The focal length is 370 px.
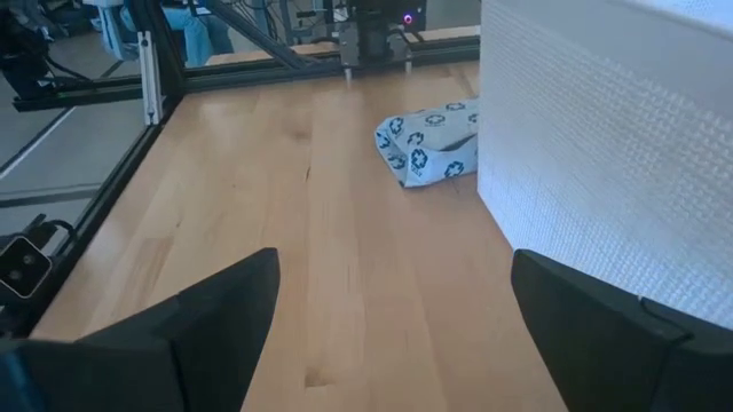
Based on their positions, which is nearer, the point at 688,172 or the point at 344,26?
the point at 688,172

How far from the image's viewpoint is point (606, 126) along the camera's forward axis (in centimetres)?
18.2

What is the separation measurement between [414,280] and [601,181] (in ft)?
0.535

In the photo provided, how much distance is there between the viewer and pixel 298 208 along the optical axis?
395 mm

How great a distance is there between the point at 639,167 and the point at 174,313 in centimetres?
19.2

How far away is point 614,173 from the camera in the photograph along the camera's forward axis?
18.5 cm

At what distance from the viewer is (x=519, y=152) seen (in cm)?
28.0

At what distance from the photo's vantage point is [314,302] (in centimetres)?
30.3

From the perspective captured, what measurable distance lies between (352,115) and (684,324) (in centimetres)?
50.9

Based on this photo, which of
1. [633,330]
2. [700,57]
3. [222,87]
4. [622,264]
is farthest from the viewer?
[222,87]

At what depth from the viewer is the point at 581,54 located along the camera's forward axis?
18.8 centimetres

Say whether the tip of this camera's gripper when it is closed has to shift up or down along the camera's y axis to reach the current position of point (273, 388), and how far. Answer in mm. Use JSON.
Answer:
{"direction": "down", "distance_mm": 109}

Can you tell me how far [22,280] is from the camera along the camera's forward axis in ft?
1.024

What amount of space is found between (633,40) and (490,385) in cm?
21.1

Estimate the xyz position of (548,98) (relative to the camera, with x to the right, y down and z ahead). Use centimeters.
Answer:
(11.3, -6.5, 22.6)

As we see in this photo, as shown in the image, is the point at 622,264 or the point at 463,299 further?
the point at 463,299

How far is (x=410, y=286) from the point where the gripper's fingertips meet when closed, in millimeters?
207

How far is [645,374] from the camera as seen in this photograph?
63 mm

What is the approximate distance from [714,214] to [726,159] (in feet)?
0.073

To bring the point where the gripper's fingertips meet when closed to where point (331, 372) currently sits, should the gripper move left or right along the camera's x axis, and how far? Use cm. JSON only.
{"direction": "left", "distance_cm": 3.4}

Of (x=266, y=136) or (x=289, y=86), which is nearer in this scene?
(x=266, y=136)

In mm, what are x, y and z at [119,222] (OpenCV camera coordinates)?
(-270, 21, 403)

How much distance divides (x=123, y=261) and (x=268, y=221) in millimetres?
144

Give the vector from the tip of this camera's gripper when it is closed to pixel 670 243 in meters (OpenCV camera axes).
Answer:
(0.123, -0.001, 0.050)

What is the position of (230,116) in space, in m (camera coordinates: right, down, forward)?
(-0.210, -0.138, 0.577)

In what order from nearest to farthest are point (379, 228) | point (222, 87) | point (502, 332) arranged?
point (502, 332), point (379, 228), point (222, 87)

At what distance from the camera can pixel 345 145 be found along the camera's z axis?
482 mm
